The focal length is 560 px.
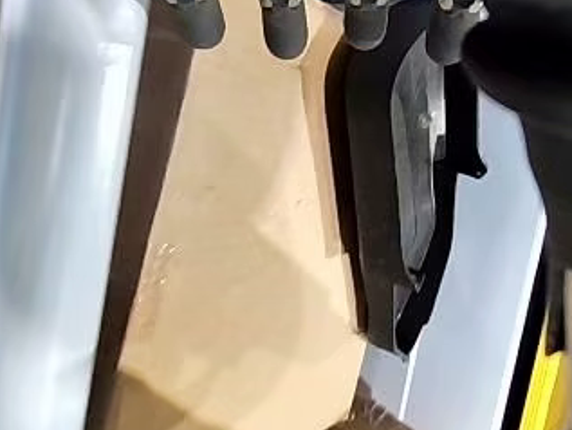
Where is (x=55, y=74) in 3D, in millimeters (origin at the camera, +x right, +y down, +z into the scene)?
(-47, -29, 116)

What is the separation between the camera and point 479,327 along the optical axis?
490mm

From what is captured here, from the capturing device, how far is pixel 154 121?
0.786ft

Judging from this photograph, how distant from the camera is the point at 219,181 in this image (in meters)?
0.27

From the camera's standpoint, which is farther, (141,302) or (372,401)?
(372,401)

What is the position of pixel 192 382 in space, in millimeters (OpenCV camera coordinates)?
(-45, 81, 289)

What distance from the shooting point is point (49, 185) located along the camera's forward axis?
0.397 feet

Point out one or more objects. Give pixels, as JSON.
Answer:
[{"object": "box wall", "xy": [31, 199]}]

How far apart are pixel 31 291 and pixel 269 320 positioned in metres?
0.21

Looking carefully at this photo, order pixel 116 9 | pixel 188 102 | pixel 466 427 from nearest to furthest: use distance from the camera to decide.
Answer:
1. pixel 116 9
2. pixel 188 102
3. pixel 466 427

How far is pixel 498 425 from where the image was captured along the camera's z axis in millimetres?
498

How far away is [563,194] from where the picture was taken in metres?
0.06

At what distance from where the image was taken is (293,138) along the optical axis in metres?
0.30

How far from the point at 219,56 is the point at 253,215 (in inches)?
3.39

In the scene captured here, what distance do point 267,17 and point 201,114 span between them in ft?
0.29

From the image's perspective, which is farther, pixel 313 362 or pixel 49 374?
pixel 313 362

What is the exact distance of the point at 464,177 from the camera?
19.02 inches
